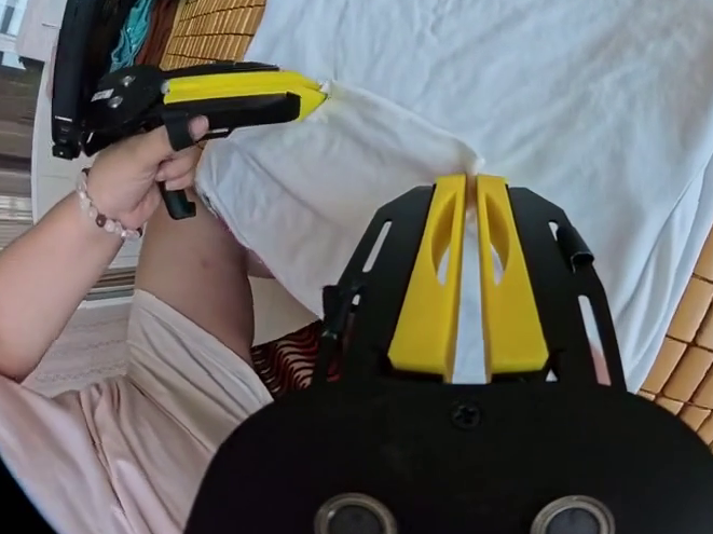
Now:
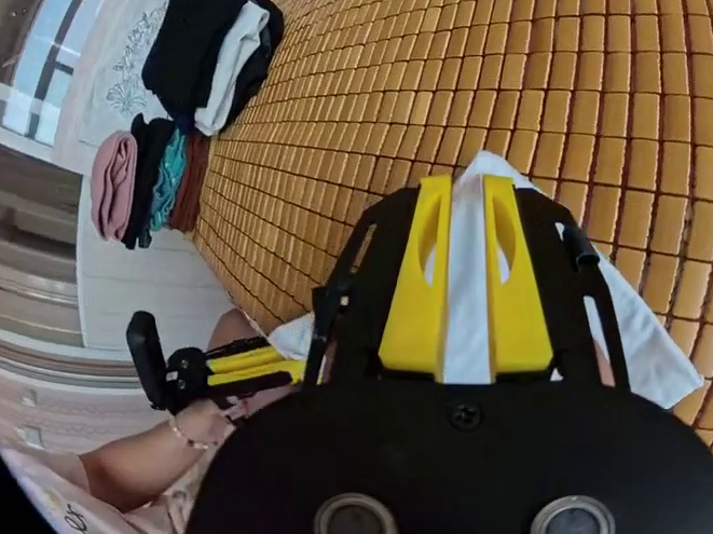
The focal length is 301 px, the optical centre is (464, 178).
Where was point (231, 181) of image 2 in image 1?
[194, 37]
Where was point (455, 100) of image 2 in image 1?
out of view
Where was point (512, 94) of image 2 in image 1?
out of view
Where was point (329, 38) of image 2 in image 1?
out of view
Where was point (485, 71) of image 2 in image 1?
out of view
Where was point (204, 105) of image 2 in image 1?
out of view
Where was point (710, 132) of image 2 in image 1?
out of view
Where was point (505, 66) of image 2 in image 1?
out of view
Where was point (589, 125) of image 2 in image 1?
out of view
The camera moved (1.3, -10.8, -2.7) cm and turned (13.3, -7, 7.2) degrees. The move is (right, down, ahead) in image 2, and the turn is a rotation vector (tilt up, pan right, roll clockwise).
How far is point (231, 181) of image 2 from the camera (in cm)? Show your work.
Same point in image 1: (194, 37)
Lens distortion: too large to triangulate
Depth by eye ~ 52.4 cm
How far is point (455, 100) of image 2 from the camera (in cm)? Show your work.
Same point in image 1: out of view, so can't triangulate
Depth by eye ~ 30.4 cm
